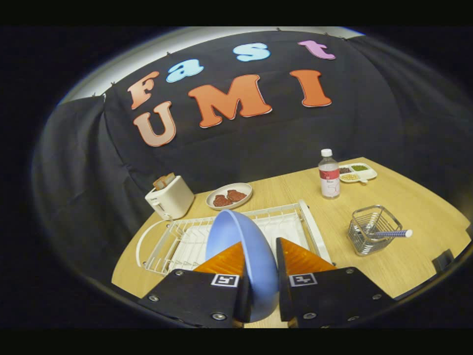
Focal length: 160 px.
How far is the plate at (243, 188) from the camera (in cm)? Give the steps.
True span ≈ 19.9 cm
Opposite edges: (207, 205), (251, 188)
Apparent span = √((251 - 207)² + (205 - 188)²) = 47 px
Distance from the camera = focal length · true span / apparent span = 160 · 19.9 / 47 = 67.7 cm
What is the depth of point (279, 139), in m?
0.717
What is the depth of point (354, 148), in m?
0.716
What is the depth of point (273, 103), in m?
0.635
